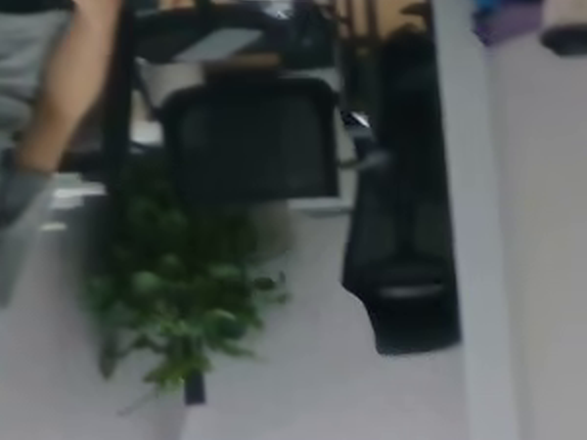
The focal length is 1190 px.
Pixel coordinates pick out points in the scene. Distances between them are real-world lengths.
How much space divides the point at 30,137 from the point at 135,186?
12.643ft

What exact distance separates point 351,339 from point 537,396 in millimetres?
3566

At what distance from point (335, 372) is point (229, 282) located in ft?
2.037

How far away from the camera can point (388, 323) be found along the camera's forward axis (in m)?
3.663

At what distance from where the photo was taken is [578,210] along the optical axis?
1.525 m

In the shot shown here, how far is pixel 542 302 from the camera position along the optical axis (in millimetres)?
1550

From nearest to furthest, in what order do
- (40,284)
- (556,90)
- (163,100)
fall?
1. (556,90)
2. (163,100)
3. (40,284)

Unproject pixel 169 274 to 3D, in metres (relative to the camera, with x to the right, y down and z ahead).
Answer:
(-0.555, 0.245, 5.390)

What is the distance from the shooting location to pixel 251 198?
10.746ft

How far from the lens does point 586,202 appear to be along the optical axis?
1521 millimetres

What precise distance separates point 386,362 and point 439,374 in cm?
23.4

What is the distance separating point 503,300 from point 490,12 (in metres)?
0.376

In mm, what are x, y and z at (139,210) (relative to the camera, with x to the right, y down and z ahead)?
(-691, -45, 5416)

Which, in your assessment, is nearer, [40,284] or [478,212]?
[478,212]

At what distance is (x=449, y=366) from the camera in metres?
4.888

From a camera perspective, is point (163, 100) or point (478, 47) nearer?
point (478, 47)

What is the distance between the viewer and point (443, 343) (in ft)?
11.774

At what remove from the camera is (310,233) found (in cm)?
517.8

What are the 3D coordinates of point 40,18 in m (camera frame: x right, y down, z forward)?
(-0.304, -0.243, 1.440)

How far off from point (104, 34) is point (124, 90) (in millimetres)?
195

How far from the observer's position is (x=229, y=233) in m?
5.323

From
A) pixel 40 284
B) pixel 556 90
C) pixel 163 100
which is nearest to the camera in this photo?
pixel 556 90

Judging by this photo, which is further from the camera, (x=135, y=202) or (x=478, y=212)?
(x=135, y=202)
